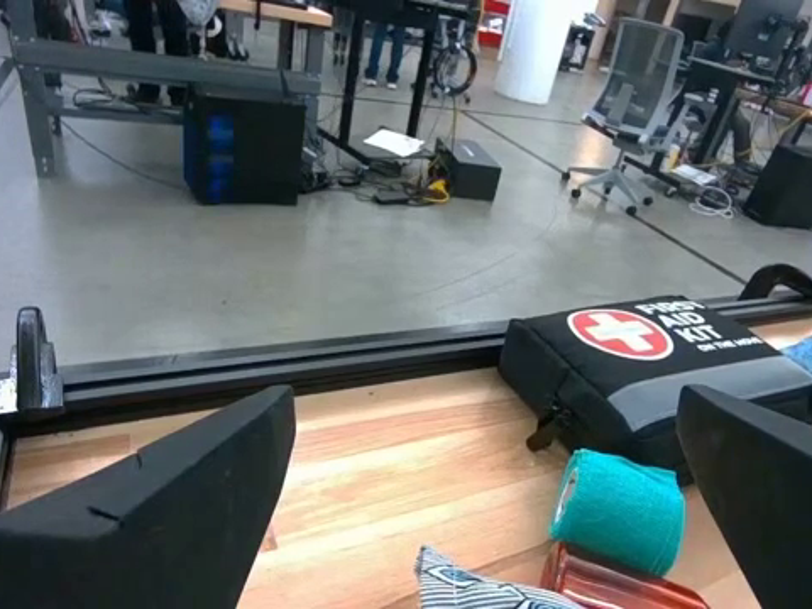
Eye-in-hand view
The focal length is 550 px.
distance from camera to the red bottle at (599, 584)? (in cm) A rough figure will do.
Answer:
23 centimetres
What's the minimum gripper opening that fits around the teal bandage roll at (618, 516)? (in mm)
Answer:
56 millimetres
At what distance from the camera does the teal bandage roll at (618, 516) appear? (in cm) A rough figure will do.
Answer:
25 centimetres
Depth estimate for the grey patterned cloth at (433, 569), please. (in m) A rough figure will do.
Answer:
0.19 metres
